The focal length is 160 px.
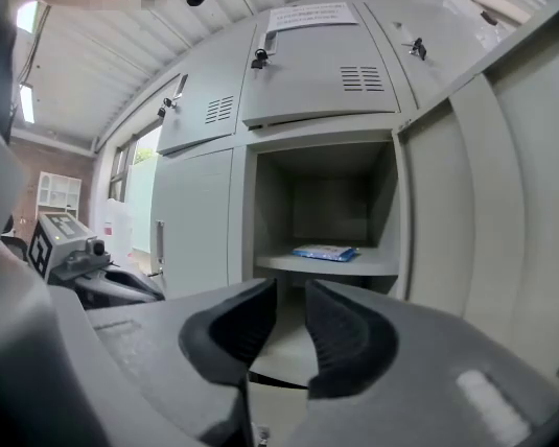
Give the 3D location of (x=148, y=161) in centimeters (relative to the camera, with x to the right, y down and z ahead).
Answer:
(-181.2, -79.6, 171.9)

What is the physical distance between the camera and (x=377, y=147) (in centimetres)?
29.5

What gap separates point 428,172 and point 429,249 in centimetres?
9.2

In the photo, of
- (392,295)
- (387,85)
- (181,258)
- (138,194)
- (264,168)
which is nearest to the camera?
(387,85)

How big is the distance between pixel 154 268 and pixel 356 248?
0.562 meters

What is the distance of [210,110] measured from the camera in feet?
0.951

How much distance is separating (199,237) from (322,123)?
0.310m

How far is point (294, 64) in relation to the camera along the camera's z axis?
0.667 ft

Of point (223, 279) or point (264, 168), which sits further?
point (264, 168)

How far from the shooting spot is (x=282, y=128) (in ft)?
0.772

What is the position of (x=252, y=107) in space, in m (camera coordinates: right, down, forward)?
(-0.049, -0.200, 0.228)

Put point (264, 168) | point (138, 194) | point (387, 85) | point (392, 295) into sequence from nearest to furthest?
point (387, 85) < point (392, 295) < point (264, 168) < point (138, 194)

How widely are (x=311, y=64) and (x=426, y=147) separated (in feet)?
0.783

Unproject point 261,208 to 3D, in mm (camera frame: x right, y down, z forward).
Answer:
(-44, -37, 391)

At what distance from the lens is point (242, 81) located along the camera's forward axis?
265 mm

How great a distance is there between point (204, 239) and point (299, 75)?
0.354 m

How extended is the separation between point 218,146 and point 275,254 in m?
0.257

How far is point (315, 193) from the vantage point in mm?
624

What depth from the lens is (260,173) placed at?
374 millimetres

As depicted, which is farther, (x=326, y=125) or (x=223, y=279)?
(x=223, y=279)

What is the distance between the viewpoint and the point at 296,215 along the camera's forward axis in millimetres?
652

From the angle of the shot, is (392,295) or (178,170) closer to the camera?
(392,295)

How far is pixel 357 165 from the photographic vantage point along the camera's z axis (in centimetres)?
42.0
